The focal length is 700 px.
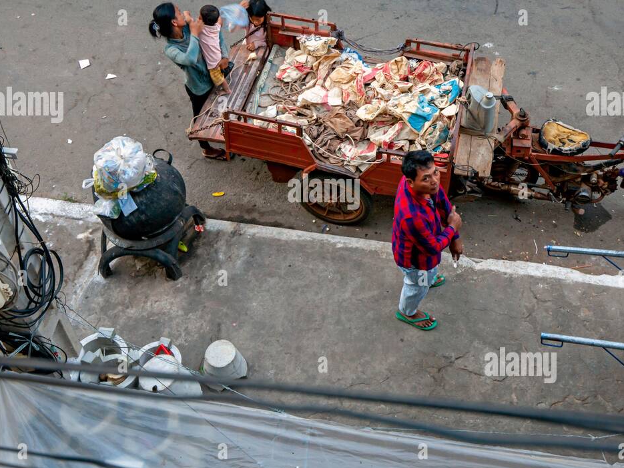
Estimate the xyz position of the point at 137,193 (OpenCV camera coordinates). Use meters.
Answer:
(-1.58, -0.37, 6.39)

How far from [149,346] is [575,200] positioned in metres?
4.40

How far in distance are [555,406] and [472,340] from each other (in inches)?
35.7

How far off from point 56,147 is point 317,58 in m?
3.33

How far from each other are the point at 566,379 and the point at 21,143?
21.7ft

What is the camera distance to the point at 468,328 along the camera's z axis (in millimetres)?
6507

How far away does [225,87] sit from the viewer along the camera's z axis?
7.66 meters

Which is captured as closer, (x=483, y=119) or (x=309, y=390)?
(x=309, y=390)

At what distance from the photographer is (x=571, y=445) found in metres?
2.16

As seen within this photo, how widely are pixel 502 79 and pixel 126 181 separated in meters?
4.17

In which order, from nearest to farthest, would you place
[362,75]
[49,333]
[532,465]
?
[532,465] < [49,333] < [362,75]

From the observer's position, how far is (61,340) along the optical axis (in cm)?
541

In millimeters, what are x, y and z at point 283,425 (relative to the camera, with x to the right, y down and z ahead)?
(-172, 1154, 4264)

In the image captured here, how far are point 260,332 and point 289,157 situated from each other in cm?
174

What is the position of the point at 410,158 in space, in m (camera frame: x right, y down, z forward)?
(0.73, -0.56, 5.20)

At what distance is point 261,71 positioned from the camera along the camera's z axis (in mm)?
7803

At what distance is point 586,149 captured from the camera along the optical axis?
22.5 ft

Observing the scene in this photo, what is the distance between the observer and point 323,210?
7.43 m

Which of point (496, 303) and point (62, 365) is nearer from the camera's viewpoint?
point (62, 365)

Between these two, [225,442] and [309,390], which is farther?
[225,442]

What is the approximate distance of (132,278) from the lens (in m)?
7.13

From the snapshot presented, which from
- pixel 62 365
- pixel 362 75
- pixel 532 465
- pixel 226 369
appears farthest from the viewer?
pixel 362 75

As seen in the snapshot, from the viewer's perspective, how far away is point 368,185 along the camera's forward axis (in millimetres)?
6845
